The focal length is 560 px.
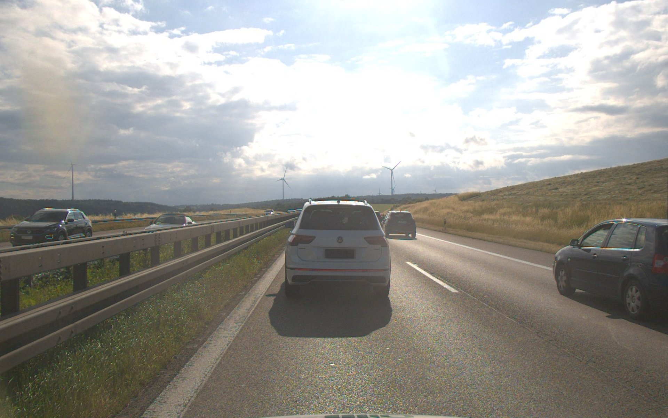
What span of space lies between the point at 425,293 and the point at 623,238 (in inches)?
135

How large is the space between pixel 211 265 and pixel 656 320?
7.29 metres

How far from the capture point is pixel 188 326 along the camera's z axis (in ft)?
22.2

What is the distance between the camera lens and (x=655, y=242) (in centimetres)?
789

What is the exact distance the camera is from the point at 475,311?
27.7ft

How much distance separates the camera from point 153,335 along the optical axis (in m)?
5.72

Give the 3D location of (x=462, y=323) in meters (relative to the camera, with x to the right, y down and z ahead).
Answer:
(1.68, 1.53, 7.64)

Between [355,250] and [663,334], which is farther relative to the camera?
[355,250]

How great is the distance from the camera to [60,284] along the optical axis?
7.61m

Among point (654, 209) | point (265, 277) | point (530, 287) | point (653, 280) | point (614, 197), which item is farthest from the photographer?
point (614, 197)

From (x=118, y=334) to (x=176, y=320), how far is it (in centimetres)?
126

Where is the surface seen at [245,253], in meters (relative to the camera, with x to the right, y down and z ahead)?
(-2.39, 1.15, 14.28)

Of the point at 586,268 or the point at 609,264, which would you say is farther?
the point at 586,268

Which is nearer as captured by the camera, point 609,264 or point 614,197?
point 609,264

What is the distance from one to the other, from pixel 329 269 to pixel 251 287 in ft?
7.78

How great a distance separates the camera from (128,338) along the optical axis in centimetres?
538

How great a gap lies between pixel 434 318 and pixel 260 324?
2.42m

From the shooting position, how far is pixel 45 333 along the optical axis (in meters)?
4.27

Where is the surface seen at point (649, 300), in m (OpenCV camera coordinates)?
(4.38, 1.28, 7.94)

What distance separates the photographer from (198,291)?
839 centimetres

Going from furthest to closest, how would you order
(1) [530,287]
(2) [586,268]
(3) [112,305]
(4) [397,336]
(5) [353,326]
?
(1) [530,287] → (2) [586,268] → (5) [353,326] → (4) [397,336] → (3) [112,305]

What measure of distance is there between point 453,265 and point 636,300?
7548 mm

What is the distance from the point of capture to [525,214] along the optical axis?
2227 inches
